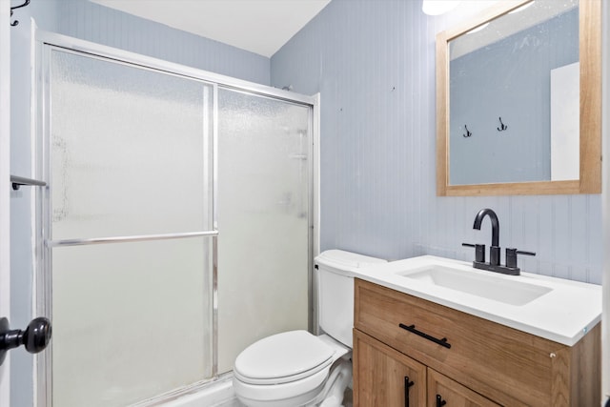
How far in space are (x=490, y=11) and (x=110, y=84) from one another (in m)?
1.68

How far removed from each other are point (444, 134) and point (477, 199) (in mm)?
302

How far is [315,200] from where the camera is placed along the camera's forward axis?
6.70 ft

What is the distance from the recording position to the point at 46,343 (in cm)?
47

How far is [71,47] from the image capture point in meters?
1.30

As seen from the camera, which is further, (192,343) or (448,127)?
(192,343)

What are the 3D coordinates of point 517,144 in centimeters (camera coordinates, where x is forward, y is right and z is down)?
(103, 76, -21)

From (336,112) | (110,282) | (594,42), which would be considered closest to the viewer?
(594,42)

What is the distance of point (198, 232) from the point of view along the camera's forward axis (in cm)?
165

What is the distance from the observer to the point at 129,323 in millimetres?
1496

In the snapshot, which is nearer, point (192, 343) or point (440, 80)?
point (440, 80)

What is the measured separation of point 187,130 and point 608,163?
1671mm

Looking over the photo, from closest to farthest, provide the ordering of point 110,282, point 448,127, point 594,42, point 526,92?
1. point 594,42
2. point 526,92
3. point 448,127
4. point 110,282

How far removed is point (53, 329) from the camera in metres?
1.32

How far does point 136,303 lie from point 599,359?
179 centimetres

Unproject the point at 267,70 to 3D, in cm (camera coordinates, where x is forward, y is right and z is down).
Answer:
(259, -34, -119)

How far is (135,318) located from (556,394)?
66.2 inches

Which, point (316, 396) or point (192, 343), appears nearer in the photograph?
point (316, 396)

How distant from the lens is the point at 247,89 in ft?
5.87

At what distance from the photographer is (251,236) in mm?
1840

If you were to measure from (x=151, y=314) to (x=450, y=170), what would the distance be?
5.37ft

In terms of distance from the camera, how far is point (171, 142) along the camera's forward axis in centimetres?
158

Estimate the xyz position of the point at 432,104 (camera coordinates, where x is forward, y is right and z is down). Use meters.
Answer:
(1.28, 0.56, -0.44)
